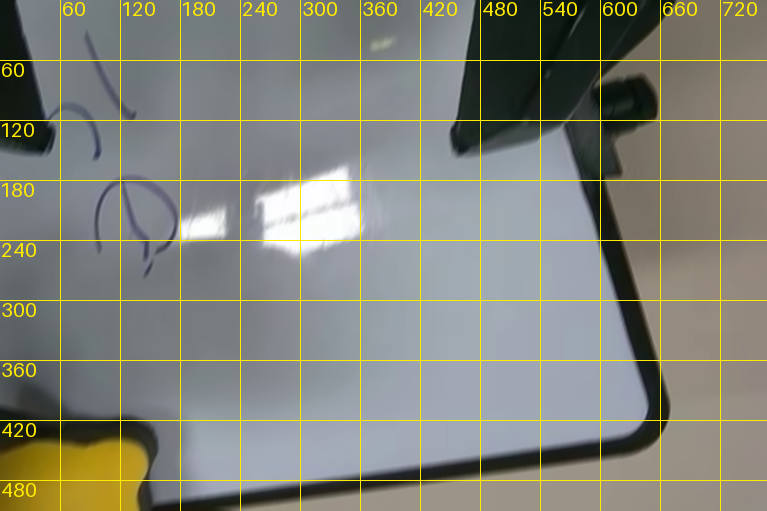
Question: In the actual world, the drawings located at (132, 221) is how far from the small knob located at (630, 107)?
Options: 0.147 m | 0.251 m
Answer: 0.147 m

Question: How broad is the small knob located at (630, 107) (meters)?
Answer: 0.015 m

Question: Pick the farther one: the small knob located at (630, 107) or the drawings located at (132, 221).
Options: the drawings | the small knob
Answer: the drawings

